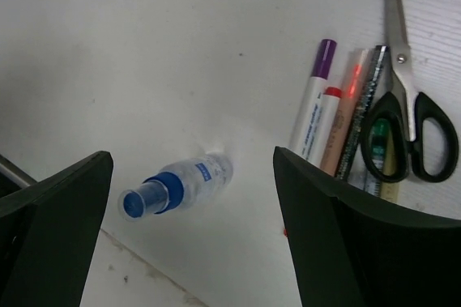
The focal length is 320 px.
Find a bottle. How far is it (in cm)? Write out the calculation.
Location: (186, 183)
Edges: (168, 165), (182, 209)
Size in the image = sqrt((182 - 168)^2 + (209 - 165)^2) = 46 px
Real size: about 2.9 cm
Distance = focal length * real size / size in the image = 320 * 2.9 / 46 = 20.2 cm
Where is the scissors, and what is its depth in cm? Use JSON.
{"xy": [404, 106], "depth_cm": 21.8}
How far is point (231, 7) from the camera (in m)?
0.28
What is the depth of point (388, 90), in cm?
23.4
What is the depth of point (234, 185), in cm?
27.7
